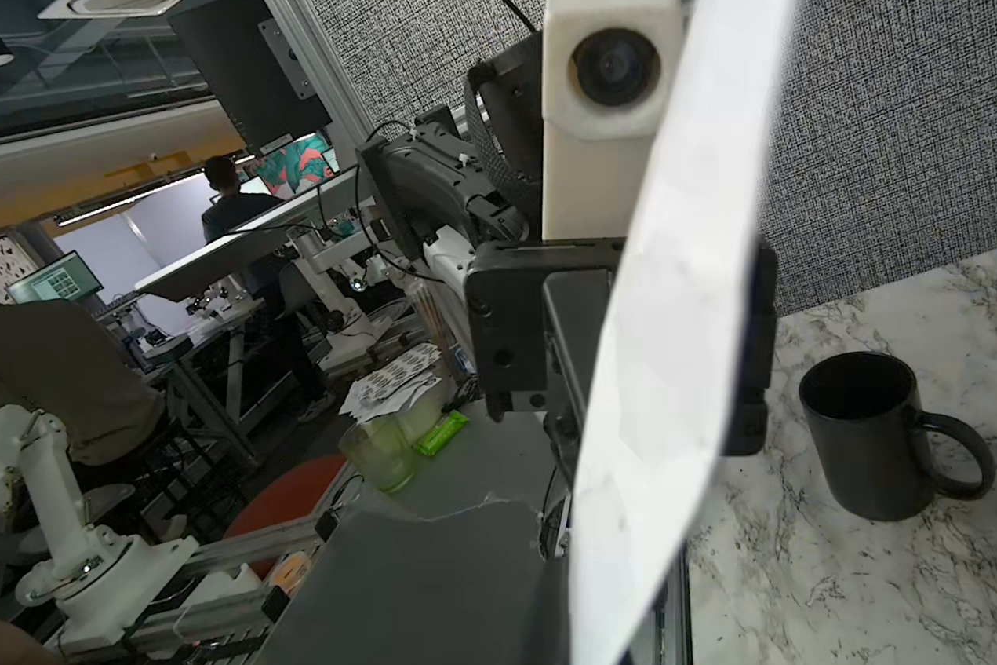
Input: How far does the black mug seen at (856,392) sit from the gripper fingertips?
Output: around 44.6 cm
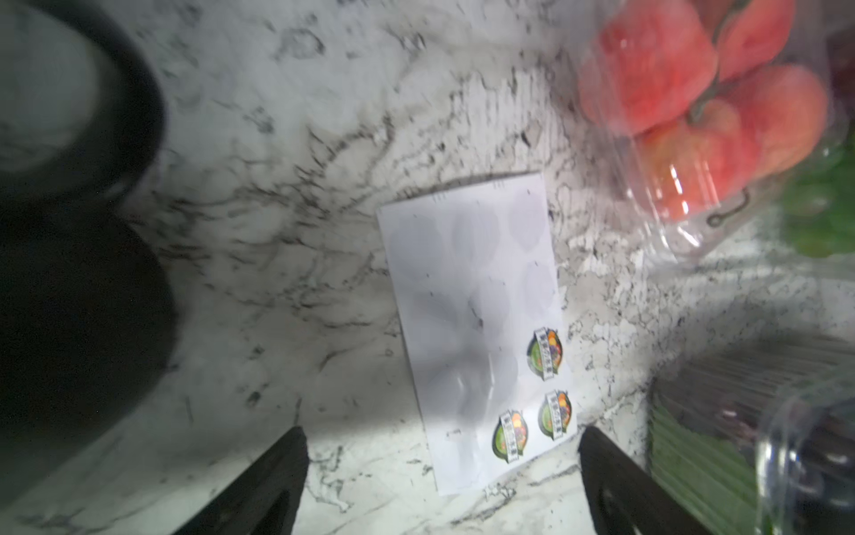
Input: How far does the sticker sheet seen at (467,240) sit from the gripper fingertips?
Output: around 6.9 cm
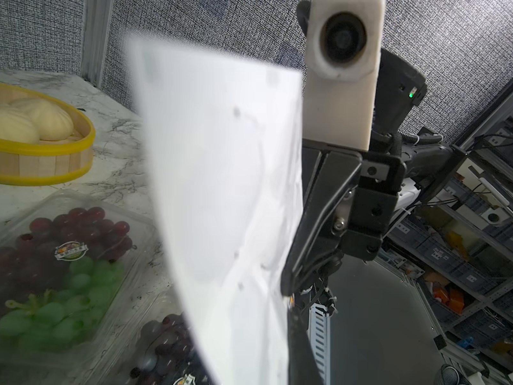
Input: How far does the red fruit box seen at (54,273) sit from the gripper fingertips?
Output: around 24.8 cm
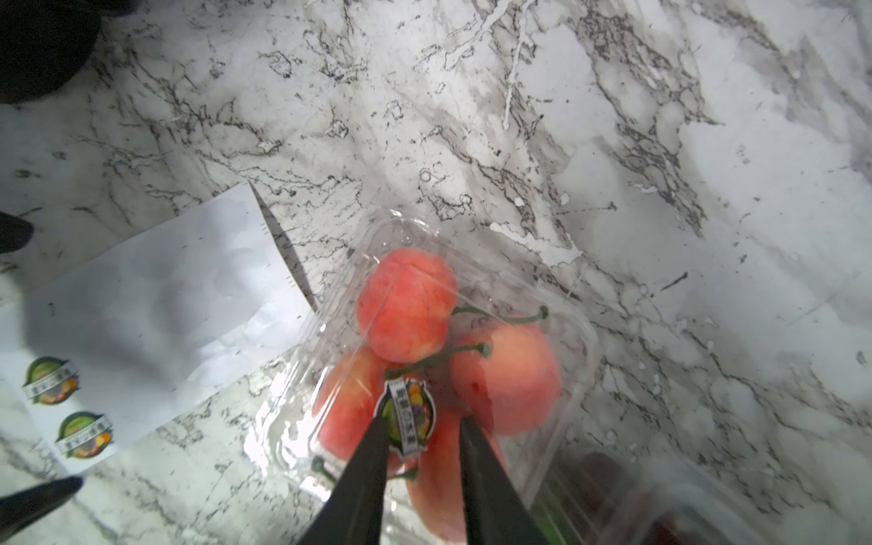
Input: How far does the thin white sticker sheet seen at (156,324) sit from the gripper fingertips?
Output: around 13.3 cm
